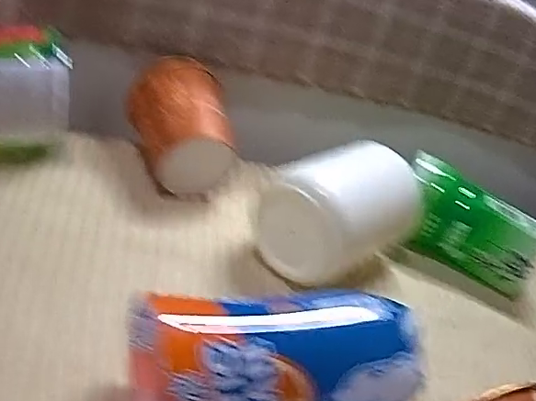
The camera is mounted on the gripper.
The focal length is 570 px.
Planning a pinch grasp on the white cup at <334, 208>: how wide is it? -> about 70 millimeters
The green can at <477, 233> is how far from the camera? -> about 401 millimeters
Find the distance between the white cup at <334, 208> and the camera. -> about 311 millimeters
